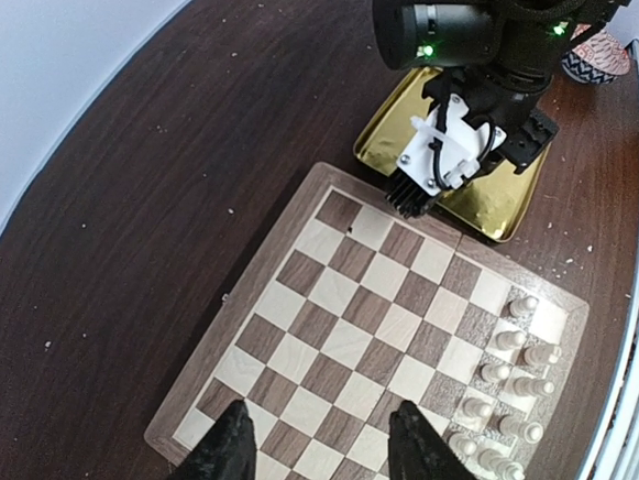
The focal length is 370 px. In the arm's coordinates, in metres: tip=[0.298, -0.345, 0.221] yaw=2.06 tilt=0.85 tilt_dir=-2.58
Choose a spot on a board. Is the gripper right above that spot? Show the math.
Board: at (363, 309)
Where the gripper would land: (340, 397)
Offset right in the picture ≈ 0.018 m
Offset up in the picture ≈ 0.068 m
Picture right, in the arm's axes = (cos(yaw), sin(yaw)) = (cos(2.06), sin(2.06)) = (-0.470, 0.883)
Picture up, in the arm's axes = (-sin(yaw), cos(yaw)) = (-0.883, -0.470)
Move = offset right × picture right + offset up × picture up = 0.018 × (-0.470, 0.883) + 0.068 × (-0.883, -0.470) = (-0.069, -0.016) m
Target = tip + move = (0.298, -0.345) + (-0.069, -0.016) = (0.229, -0.361) m
Length of the move = √((-0.069)² + (-0.016)²) = 0.071 m
Lined up (within 0.02 m)? 0.071 ≥ 0.02, so no
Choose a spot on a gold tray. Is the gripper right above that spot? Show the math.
Gold tray: at (492, 204)
Where the gripper would land: (340, 397)
Offset right in the picture ≈ 0.149 m
Offset up in the picture ≈ 0.170 m
Picture right, in the arm's axes = (cos(yaw), sin(yaw)) = (cos(2.06), sin(2.06)) = (-0.470, 0.883)
Picture up, in the arm's axes = (-sin(yaw), cos(yaw)) = (-0.883, -0.470)
Move = offset right × picture right + offset up × picture up = 0.149 × (-0.470, 0.883) + 0.170 × (-0.883, -0.470) = (-0.220, 0.052) m
Target = tip + move = (0.298, -0.345) + (-0.220, 0.052) = (0.078, -0.293) m
Length of the move = √((-0.220)² + 0.052²) = 0.226 m
Lined up (within 0.02 m)? 0.226 ≥ 0.02, so no
